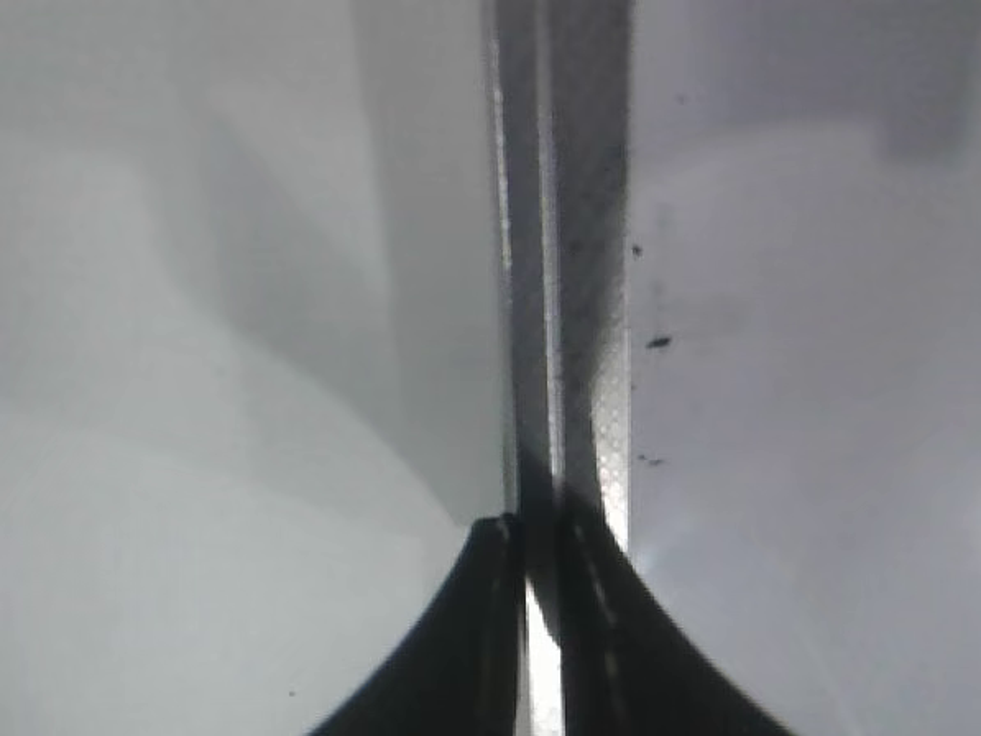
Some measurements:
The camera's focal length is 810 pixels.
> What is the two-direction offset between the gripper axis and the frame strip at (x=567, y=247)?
0.3 centimeters to the right and 5.2 centimeters up
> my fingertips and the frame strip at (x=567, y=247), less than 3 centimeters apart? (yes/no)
No
